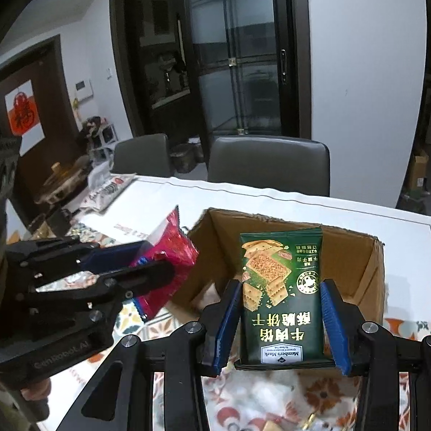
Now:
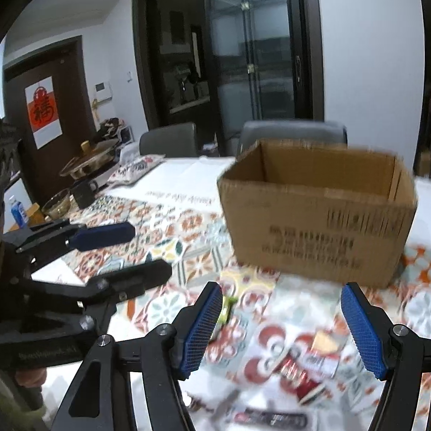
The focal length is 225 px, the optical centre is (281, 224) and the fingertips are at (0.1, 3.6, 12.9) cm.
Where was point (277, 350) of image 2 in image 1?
[233, 429]
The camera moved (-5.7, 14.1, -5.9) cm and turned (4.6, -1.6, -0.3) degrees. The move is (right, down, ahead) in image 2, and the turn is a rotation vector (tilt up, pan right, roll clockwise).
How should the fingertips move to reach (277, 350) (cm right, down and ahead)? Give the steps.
In image 1: (233, 429)
Lens distortion: too large to triangulate
Depth ~ 24.1 cm
Right of the camera ~ -0.4 cm
Down from the camera ~ 15.2 cm
From the fingertips = (right, down, depth) - fingertips = (-0.4, 15.2, 24.1) - (0.1, 3.6, 12.9) = (-0.5, 11.6, 11.2) cm
Between the fingers? no
